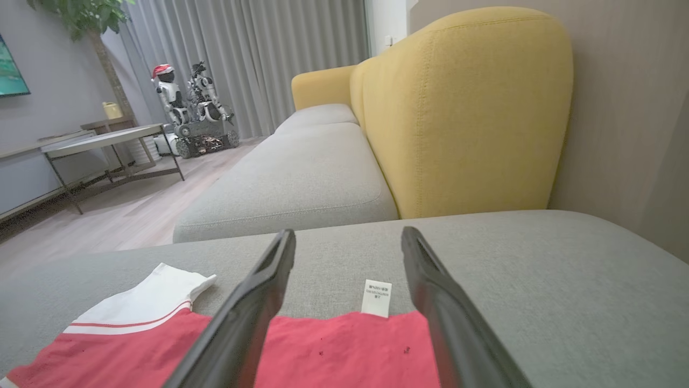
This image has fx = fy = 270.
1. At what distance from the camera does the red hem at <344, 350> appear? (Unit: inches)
about 8.8 inches
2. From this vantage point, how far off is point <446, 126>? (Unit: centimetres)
about 47.6 centimetres
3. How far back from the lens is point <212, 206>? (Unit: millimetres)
about 660 millimetres
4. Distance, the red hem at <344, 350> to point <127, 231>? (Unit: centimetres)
about 173.1 centimetres
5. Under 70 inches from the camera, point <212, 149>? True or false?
false
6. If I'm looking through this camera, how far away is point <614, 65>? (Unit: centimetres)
about 39.9 centimetres
